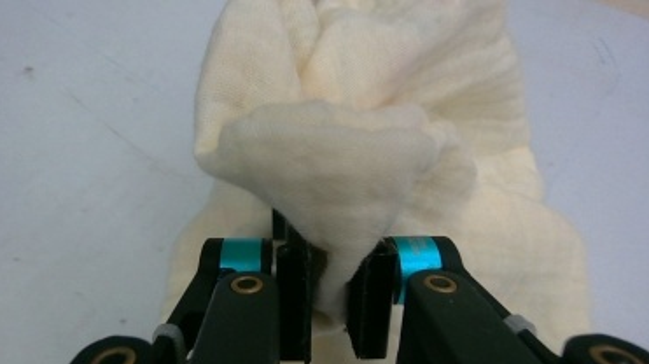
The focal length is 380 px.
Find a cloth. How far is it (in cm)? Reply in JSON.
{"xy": [366, 170], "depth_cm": 7.9}
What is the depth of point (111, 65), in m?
0.24
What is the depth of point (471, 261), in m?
0.15
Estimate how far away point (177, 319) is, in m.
0.07
